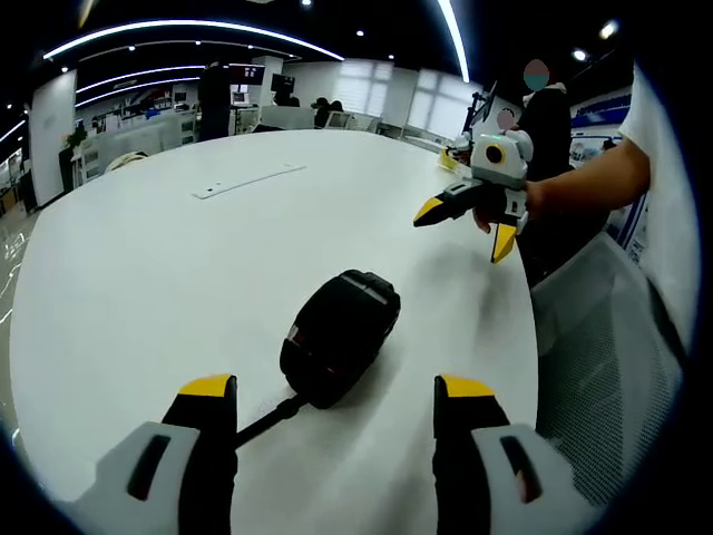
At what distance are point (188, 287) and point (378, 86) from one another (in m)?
6.589

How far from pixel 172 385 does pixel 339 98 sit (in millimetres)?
6870

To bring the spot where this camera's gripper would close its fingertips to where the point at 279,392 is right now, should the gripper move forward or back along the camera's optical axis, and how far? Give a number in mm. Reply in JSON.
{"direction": "forward", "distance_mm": 34}

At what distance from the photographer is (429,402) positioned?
0.162 metres

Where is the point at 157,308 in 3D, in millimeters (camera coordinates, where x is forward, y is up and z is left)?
(172, -35, 184)

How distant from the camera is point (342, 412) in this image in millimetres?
147

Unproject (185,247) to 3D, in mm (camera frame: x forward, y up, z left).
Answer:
(245, 30, 204)

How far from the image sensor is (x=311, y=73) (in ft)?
16.107

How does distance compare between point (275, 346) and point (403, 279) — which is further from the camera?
point (403, 279)

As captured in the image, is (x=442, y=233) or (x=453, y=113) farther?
(x=453, y=113)

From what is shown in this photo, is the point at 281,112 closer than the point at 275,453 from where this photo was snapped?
No

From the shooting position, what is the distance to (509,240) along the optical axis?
0.205m

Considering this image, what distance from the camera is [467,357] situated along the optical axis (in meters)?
0.203

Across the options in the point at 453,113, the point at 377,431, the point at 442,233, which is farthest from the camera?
the point at 453,113

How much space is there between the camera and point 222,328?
17.9 cm

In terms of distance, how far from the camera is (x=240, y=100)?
265.8 centimetres

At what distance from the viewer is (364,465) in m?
0.118

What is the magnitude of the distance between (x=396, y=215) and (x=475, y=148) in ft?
0.669

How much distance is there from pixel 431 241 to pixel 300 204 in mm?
231

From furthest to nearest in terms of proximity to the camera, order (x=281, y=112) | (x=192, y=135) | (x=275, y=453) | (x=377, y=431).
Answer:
1. (x=192, y=135)
2. (x=281, y=112)
3. (x=377, y=431)
4. (x=275, y=453)

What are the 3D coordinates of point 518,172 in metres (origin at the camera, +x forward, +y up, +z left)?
(0.212, 0.123, -0.211)

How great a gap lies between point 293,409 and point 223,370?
0.062 metres

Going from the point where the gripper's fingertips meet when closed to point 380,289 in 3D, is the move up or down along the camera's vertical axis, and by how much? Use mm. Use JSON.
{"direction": "up", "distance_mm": 49}

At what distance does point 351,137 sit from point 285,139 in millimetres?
488

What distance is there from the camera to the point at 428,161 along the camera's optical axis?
1.129 metres

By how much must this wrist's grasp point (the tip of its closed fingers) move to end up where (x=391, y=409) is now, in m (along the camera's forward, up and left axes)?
(0.039, -0.046, -0.030)

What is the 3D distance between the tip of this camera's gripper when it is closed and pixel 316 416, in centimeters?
5.6
